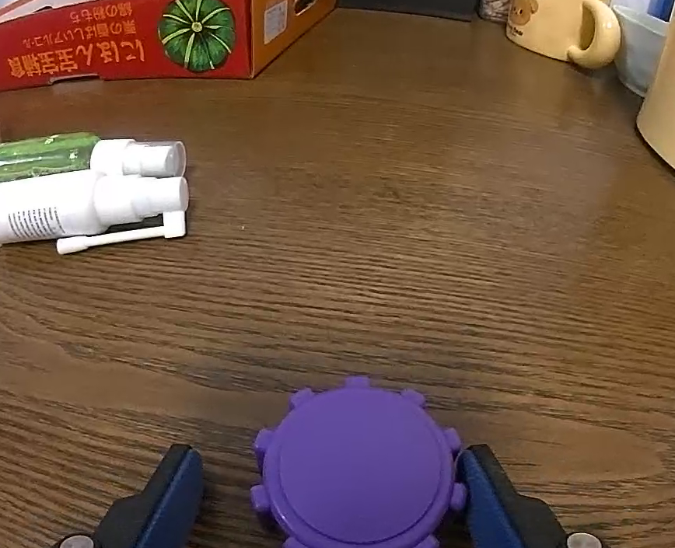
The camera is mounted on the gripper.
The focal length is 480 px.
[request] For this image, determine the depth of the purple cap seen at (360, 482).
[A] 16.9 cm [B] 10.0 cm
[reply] B
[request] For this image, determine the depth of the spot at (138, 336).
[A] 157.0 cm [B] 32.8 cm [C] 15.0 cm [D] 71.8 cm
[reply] C
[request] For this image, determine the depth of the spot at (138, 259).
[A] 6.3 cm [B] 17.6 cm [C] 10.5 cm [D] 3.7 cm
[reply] B
